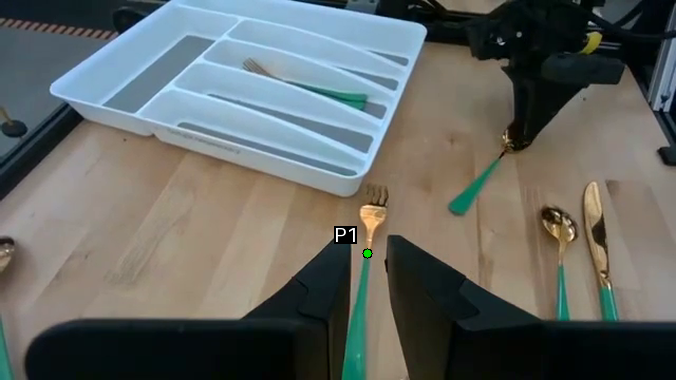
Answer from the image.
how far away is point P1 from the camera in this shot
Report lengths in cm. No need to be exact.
32
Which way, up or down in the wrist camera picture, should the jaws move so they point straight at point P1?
down
